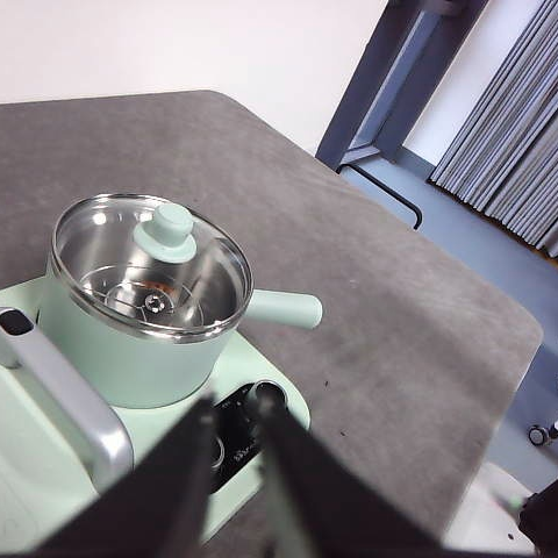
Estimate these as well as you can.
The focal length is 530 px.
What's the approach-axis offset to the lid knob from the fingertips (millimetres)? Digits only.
263
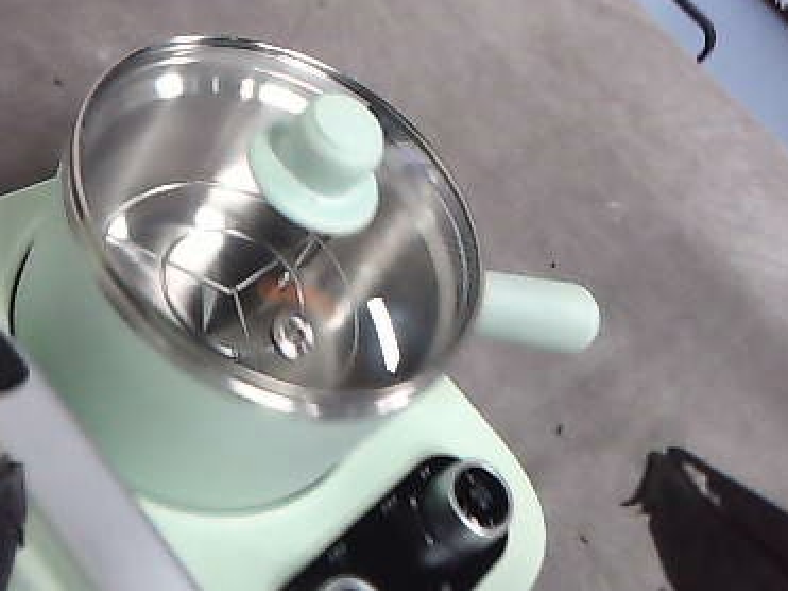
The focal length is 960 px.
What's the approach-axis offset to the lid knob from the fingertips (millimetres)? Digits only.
199
